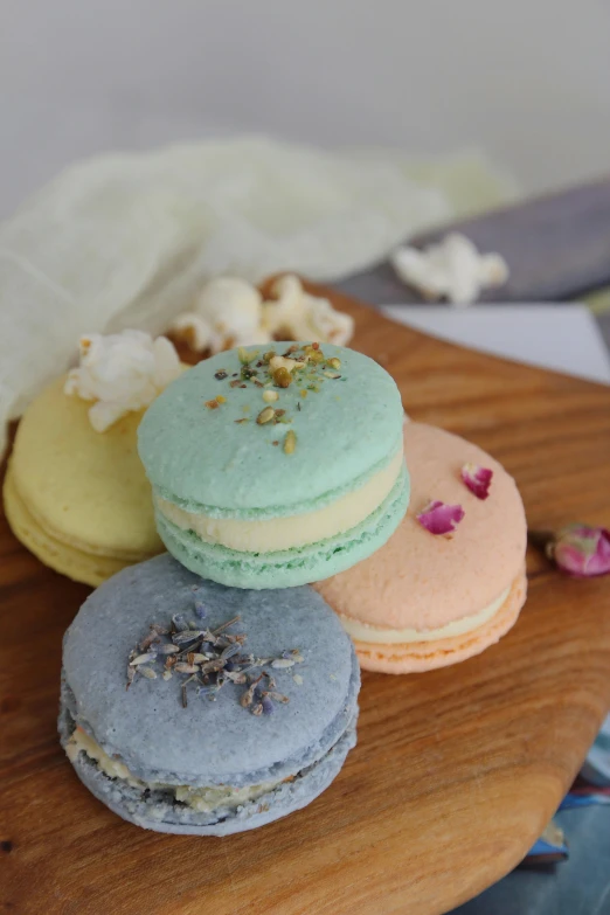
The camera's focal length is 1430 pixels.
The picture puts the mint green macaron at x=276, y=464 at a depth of 0.220 meters.
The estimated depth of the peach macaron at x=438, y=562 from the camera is 0.247 meters.
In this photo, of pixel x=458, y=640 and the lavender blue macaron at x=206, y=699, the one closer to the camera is the lavender blue macaron at x=206, y=699.
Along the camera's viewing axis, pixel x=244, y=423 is 0.226 meters out.
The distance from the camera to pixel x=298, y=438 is 0.222 meters.
